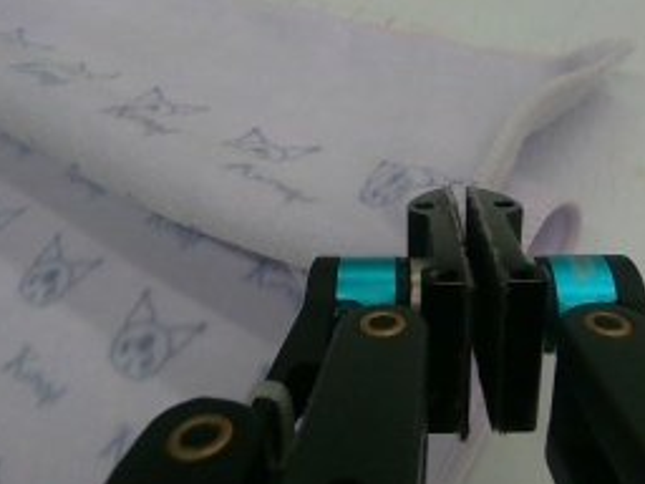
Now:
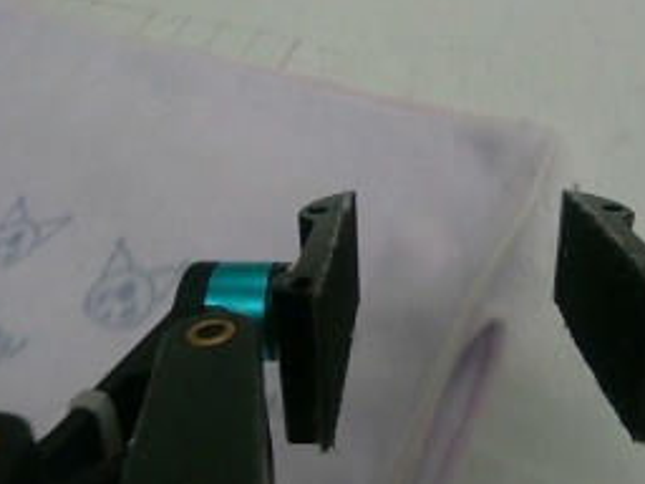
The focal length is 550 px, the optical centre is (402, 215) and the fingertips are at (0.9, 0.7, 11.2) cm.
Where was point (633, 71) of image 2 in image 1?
out of view
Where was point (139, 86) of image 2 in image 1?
[265, 37]
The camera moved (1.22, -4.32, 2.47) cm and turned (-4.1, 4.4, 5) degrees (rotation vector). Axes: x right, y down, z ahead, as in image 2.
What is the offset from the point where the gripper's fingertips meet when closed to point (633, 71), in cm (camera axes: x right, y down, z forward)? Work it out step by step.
In image 1: out of view, so can't triangulate
Estimated depth ≈ 17.7 cm
Right of the camera = (x − centre x) × depth ÷ focal length = (633 − 402) × 17.7 ÷ 550 = 7.4 cm
Down from the camera = (y − centre y) × depth ÷ focal length = (71 − 215) × 17.7 ÷ 550 = -4.6 cm
Offset = (right, down, depth) − fingertips = (7.4, -4.6, 17.7) − (0.9, 0.7, 11.2) = (6.5, -5.3, 6.5) cm
Between the fingers? no
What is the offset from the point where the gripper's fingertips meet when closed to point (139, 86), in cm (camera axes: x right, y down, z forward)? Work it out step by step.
In image 1: (265, 37)
Lens distortion: small
Without the rotation = (265, 37) rotated by (4.1, -4.4, -5) degrees = (197, 3)
Shift in y = 3 − 86 = -83 px
Pixels from centre = 3 − 215 = -212 px
Depth = (focal length × move down − pixels from centre × move ahead) ÷ shift = (550 × (-4.32) − (-212) × 2.47) ÷ (-83) = (-2376 − (-523.64)) ÷ (-83) = -1852.36 ÷ (-83) = 22.3 cm
Right of the camera = (x − centre x) × depth ÷ focal length = (139 − 402) × 22.3 ÷ 550 = -10.7 cm
Down from the camera = (y − centre y) × depth ÷ focal length = (86 − 215) × 22.3 ÷ 550 = -5.2 cm
Offset = (right, down, depth) − fingertips = (-10.7, -5.2, 22.3) − (0.9, 0.7, 11.2) = (-11.6, -5.9, 11.1) cm
Between the fingers? no
